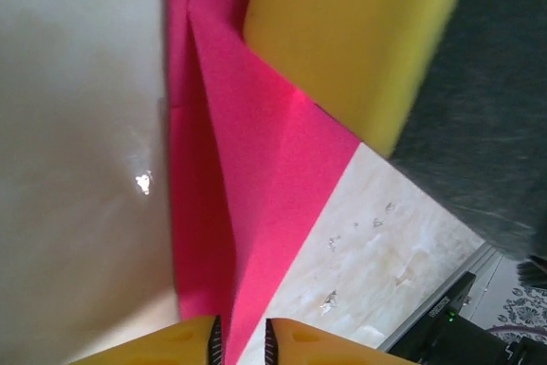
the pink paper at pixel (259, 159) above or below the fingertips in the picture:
above
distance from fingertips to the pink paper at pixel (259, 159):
4.5 cm
